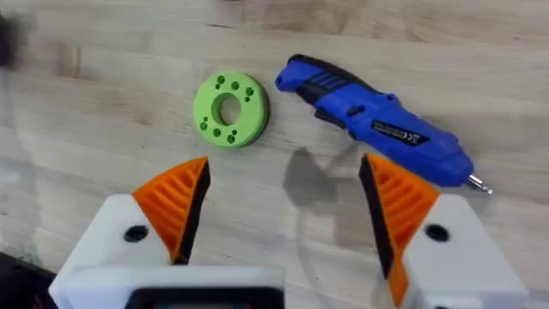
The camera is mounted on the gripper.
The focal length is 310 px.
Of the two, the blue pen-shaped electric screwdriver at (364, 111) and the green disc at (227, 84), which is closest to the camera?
blue pen-shaped electric screwdriver
